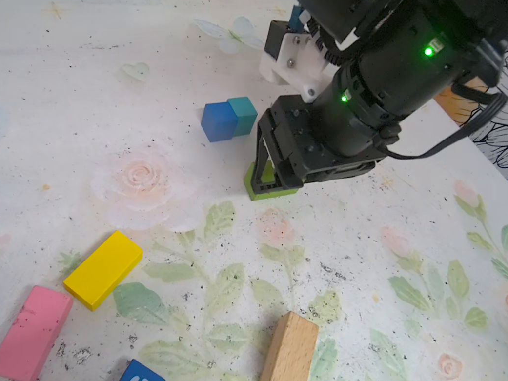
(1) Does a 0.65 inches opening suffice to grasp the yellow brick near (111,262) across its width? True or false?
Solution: false
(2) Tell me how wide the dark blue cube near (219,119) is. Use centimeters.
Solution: Around 4.3 centimeters, I'd say.
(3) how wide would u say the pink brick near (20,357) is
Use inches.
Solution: I'd estimate 1.2 inches.
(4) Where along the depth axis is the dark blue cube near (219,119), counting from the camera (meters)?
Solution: Its depth is about 0.375 meters.
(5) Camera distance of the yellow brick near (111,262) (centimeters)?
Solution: 27.6 centimeters or so.
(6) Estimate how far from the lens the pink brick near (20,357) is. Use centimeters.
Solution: It's roughly 22.7 centimeters from the lens.
